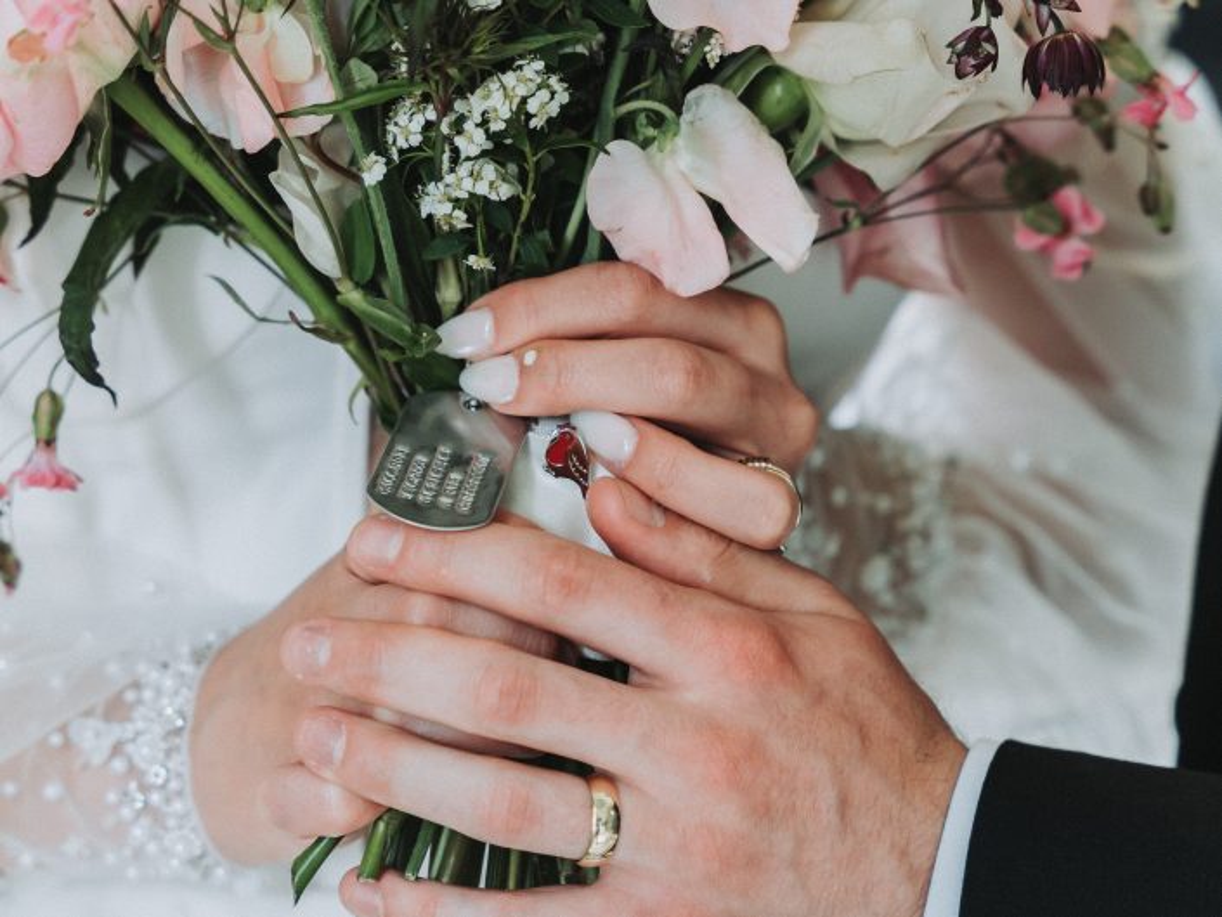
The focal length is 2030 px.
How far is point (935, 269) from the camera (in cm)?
61.1
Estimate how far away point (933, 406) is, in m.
0.818
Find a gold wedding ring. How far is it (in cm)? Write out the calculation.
Position in the image: (602, 820)
Opposite edges: (598, 865), (604, 777)
Size in pixels = √((604 − 598)² + (865 − 777)²) = 88 px
Physical size ≈ 2.2 cm
Depth = focal length × physical size / size in pixels = 2030 × 2.2 / 88 = 50.8 cm
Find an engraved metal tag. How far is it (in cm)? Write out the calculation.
Position in the image: (446, 463)
Opposite edges: (385, 510), (505, 416)
Size in pixels = √((505 − 385)² + (510 − 416)²) = 152 px
Physical size ≈ 3.8 cm
Depth = focal length × physical size / size in pixels = 2030 × 3.8 / 152 = 50.8 cm
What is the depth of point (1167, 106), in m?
0.551
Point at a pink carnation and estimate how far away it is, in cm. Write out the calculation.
Position in the image: (1070, 238)
Opposite edges: (1053, 274), (1084, 195)
Size in pixels = √((1084 − 1053)² + (274 − 195)²) = 85 px
Physical size ≈ 2.6 cm
Depth = focal length × physical size / size in pixels = 2030 × 2.6 / 85 = 62.1 cm
